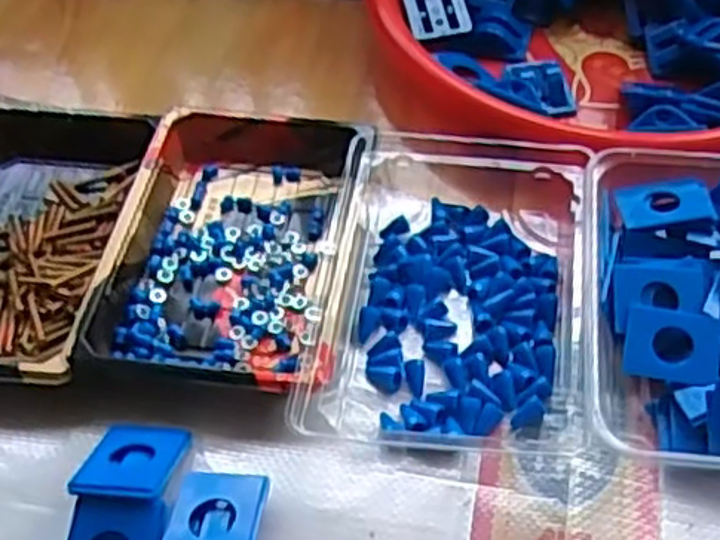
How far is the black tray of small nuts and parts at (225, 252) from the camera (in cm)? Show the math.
Edges: (253, 117), (203, 380)
Actual span ≈ 12.7 cm
Span in pixels = √((253 − 203)² + (380 − 117)²) = 268 px
Focal length ≈ 940 px
Depth = focal length × actual span / span in pixels = 940 × 12.7 / 268 = 44.5 cm
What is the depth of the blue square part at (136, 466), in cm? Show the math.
Edges: (68, 491), (190, 434)
Actual span ≈ 5.4 cm
Span in pixels = √((190 − 68)² + (491 − 434)²) = 135 px
Depth = focal length × actual span / span in pixels = 940 × 5.4 / 135 = 37.6 cm
